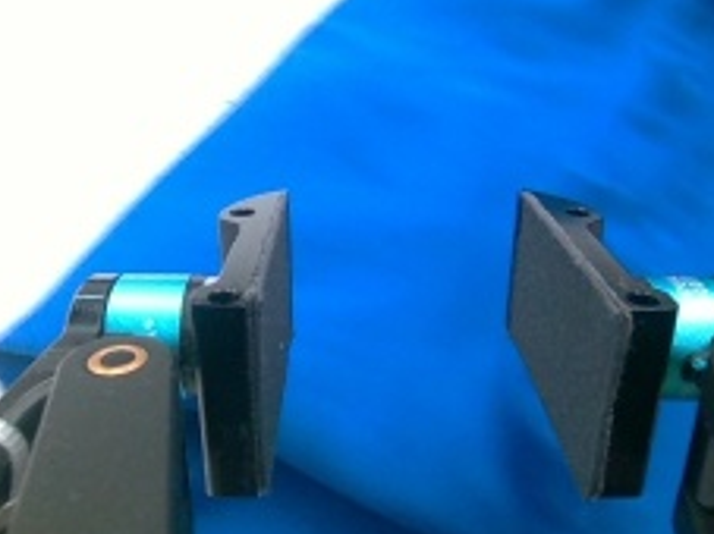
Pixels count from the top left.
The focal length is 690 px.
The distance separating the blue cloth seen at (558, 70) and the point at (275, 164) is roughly 11 cm.
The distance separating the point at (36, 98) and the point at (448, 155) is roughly 13 cm.
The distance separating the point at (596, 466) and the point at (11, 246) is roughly 16 cm.
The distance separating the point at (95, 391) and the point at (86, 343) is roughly 1 cm.
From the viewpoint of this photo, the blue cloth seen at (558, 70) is 24 cm away.
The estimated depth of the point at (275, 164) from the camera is 21 cm.
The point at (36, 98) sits 21 cm from the camera.
